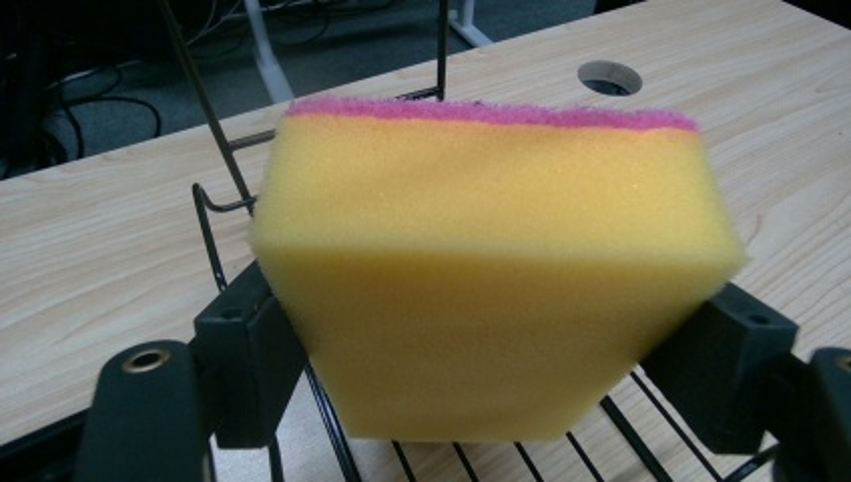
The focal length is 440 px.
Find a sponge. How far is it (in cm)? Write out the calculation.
Position in the image: (494, 244)
Endpoints: (262, 265), (724, 281)
Size in the image = √((724 - 262)² + (281 - 265)²) = 462 px
Physical size ≈ 5.7 cm
Depth = focal length · physical size / size in the image = 440 · 5.7 / 462 = 5.4 cm
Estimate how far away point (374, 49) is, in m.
1.600
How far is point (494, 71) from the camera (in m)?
0.338
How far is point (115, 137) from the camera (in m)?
1.255
